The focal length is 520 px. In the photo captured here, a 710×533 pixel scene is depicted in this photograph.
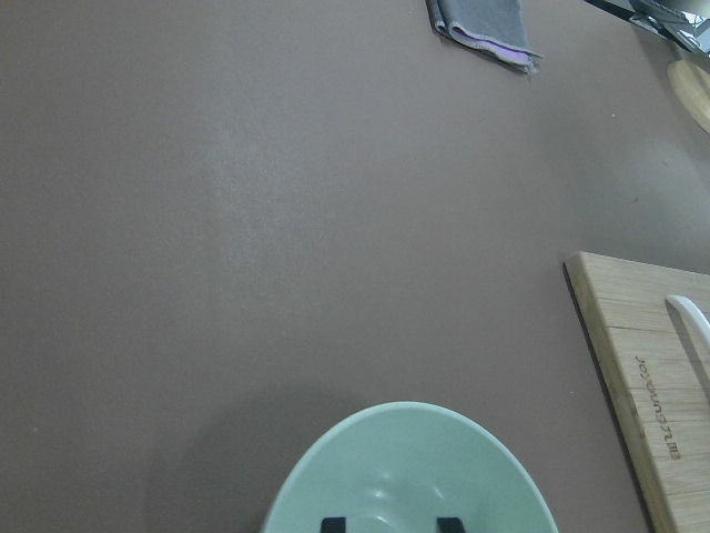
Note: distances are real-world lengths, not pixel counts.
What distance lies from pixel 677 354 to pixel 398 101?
289 millimetres

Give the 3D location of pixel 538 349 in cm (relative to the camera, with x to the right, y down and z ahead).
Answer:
(12.4, 5.4, 35.0)

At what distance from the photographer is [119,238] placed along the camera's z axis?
0.25 metres

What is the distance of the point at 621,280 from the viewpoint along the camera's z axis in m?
0.40

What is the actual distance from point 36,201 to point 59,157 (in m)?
0.03

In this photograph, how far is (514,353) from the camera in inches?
13.28

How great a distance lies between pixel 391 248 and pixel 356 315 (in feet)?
0.19

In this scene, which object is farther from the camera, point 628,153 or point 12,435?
point 628,153

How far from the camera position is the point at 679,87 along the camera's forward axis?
70.6cm

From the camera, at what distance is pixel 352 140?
36.1cm

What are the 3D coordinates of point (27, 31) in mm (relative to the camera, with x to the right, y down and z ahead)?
(-180, -130, 280)

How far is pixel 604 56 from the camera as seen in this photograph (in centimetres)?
64.7

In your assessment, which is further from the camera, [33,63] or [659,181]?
[659,181]

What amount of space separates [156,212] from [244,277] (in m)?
0.06

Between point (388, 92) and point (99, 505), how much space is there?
1.094 feet

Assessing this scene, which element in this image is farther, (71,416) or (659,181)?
(659,181)

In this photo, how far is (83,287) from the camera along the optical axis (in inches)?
9.18

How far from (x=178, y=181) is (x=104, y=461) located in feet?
0.48

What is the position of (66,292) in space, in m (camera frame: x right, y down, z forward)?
(-0.128, 0.010, 0.229)

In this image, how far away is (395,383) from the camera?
0.938 feet

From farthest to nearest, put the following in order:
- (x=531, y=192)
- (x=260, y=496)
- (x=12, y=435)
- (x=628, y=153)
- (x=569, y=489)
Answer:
(x=628, y=153), (x=531, y=192), (x=569, y=489), (x=260, y=496), (x=12, y=435)

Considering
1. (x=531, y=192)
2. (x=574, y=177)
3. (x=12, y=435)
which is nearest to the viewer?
(x=12, y=435)

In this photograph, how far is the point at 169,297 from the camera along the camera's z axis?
0.25 metres
